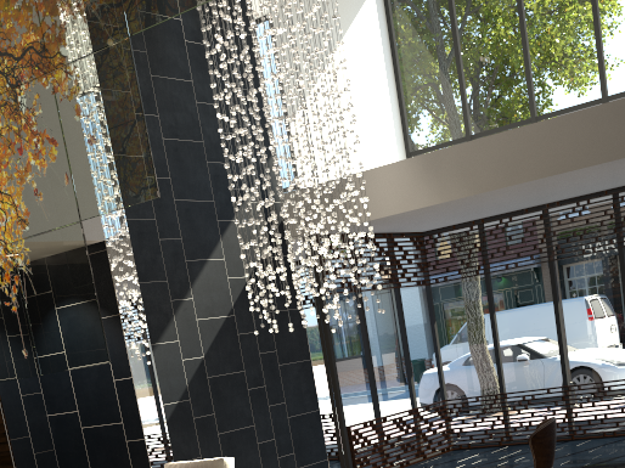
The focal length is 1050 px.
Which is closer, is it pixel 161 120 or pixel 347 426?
pixel 161 120

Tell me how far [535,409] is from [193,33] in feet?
18.9

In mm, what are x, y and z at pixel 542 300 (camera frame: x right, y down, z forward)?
(2771, 764, 12855)

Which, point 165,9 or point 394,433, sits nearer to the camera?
point 165,9

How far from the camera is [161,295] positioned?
1010cm

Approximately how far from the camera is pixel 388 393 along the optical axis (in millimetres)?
12731

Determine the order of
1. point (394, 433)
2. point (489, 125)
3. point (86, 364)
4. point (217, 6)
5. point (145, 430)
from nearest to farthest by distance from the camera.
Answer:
point (86, 364) → point (145, 430) → point (217, 6) → point (394, 433) → point (489, 125)

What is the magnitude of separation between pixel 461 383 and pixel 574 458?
9.04 ft

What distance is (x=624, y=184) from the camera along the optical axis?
12041mm

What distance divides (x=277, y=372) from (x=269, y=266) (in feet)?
6.14

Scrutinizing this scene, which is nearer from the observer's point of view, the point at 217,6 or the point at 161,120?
the point at 161,120

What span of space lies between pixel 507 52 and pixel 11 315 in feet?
31.0

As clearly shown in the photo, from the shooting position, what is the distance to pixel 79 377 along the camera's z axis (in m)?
10.0

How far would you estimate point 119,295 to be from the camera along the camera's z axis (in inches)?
382

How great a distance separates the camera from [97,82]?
4362 millimetres

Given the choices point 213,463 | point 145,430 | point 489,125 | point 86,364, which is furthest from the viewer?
point 489,125

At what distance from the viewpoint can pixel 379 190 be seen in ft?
37.7

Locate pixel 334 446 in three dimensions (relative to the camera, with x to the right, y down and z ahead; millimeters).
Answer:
(239, 2315, 11709)

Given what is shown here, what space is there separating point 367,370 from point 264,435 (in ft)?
6.79

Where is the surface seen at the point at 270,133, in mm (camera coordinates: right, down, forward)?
(-361, -838, 9950)

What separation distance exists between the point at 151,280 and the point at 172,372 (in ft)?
2.80

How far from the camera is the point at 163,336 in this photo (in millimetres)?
10009

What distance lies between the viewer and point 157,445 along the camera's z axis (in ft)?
31.6
